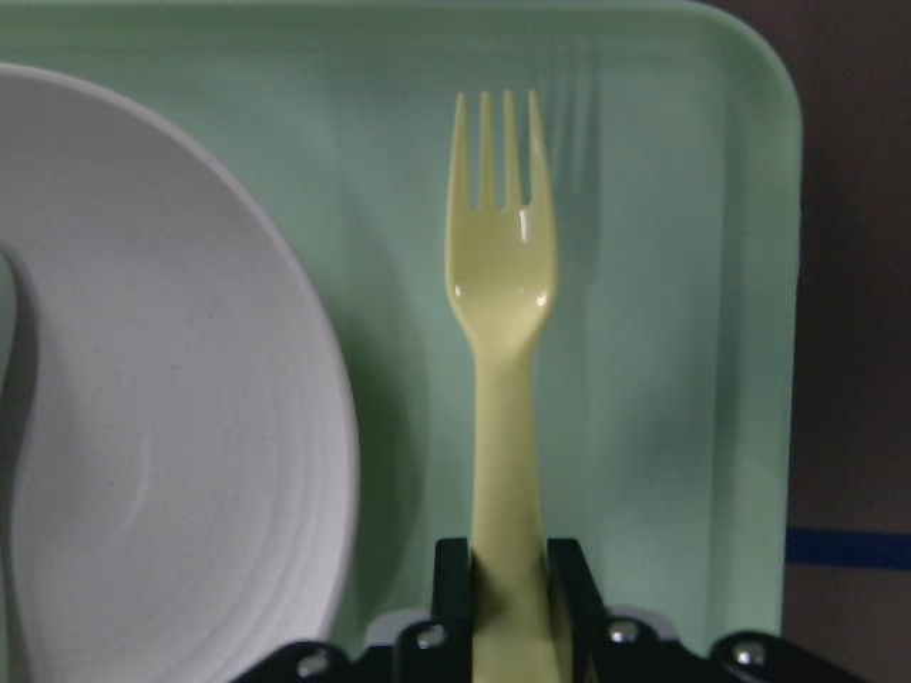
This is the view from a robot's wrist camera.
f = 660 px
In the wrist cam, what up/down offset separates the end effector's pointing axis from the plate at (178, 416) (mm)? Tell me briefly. Should be 36 mm up.
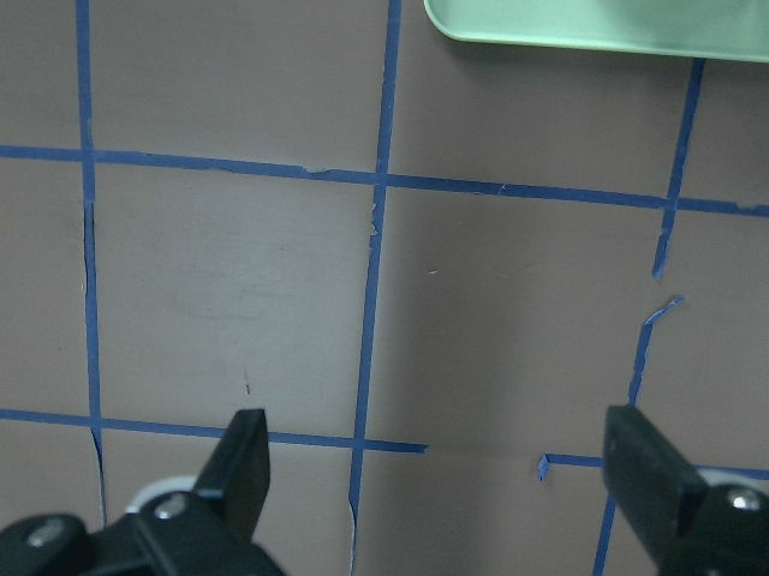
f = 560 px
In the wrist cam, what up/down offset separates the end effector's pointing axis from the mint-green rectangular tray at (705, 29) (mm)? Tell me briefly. Should be 175 mm up.
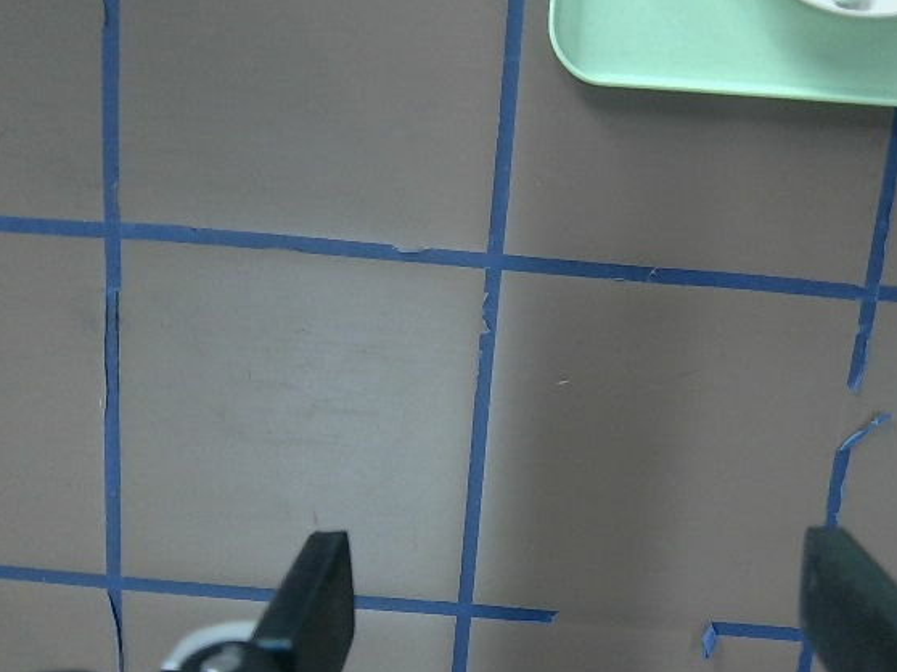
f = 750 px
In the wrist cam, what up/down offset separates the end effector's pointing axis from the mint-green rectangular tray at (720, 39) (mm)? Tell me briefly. Should be 170 mm up.
